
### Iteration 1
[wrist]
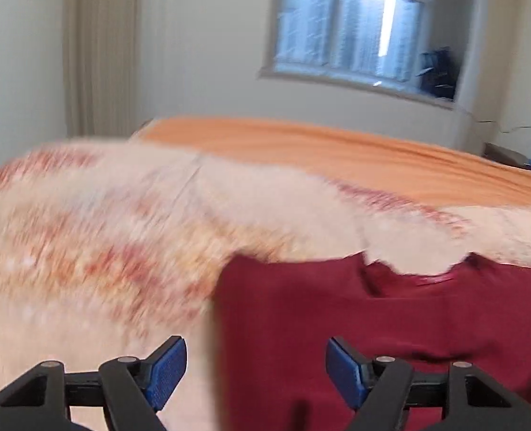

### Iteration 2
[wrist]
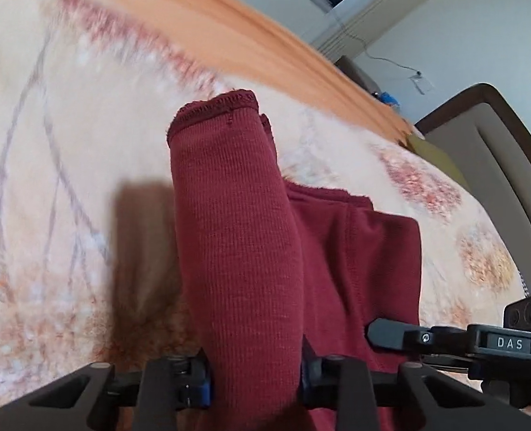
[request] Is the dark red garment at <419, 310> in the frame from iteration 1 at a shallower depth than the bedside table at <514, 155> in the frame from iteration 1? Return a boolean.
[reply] True
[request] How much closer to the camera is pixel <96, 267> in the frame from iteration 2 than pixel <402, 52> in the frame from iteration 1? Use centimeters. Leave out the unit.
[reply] 260.1
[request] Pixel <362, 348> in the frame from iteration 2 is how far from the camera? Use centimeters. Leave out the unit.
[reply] 24.5
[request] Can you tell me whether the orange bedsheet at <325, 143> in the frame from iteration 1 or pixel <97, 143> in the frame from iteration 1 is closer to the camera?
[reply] pixel <97, 143> in the frame from iteration 1
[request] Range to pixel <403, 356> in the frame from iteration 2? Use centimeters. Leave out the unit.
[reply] 25.8
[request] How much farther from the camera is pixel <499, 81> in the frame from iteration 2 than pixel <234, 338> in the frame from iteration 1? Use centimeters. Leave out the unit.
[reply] 143.9
